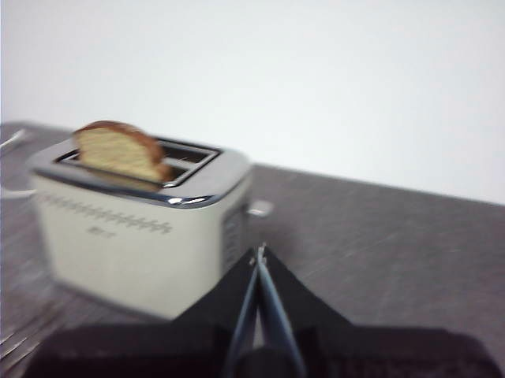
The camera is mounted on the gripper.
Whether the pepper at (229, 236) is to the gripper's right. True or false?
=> pepper not found
